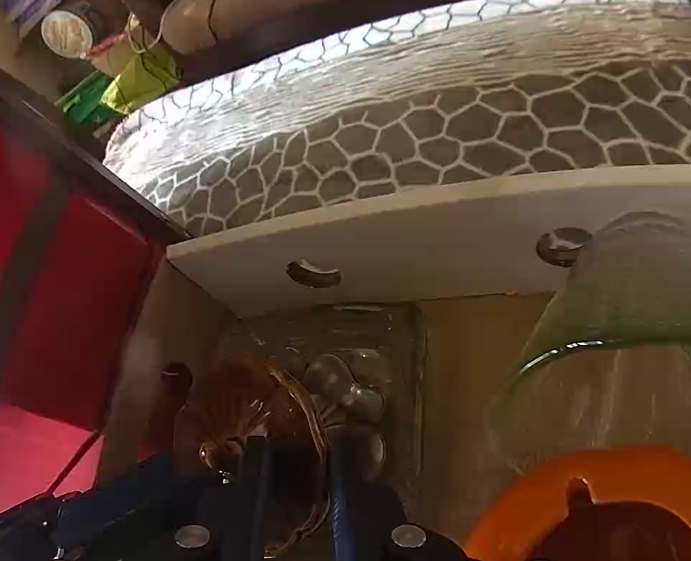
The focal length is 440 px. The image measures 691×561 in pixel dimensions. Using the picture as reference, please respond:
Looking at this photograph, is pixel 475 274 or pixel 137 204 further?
pixel 137 204

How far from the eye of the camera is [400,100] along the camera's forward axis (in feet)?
0.958

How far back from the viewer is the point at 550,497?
3.63 inches

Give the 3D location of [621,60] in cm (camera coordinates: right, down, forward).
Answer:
(18.1, -14.8, 22.3)

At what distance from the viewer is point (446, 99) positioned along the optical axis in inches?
10.72

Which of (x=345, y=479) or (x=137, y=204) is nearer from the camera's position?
(x=345, y=479)

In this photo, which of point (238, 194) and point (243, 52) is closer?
point (238, 194)

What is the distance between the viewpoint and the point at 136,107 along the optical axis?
121.3 centimetres

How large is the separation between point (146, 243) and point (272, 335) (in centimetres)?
9.0

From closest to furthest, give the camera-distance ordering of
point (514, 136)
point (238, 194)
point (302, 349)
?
point (302, 349) < point (514, 136) < point (238, 194)

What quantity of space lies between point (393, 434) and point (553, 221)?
0.321ft

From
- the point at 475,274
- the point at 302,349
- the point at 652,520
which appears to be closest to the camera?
the point at 652,520

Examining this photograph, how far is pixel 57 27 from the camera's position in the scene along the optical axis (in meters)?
1.214

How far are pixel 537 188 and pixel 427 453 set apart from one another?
0.109 meters

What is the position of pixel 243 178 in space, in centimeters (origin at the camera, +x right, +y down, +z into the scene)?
(-7.6, -8.0, 33.0)

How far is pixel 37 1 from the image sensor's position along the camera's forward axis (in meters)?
1.168

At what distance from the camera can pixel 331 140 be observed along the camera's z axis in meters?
0.302

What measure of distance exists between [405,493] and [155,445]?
120mm

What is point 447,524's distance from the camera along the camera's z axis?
150 mm

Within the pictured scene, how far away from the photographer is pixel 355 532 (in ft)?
0.251

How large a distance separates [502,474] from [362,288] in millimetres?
102

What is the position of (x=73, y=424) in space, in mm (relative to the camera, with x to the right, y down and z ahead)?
(-126, 65, 172)

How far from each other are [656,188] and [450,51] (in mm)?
230
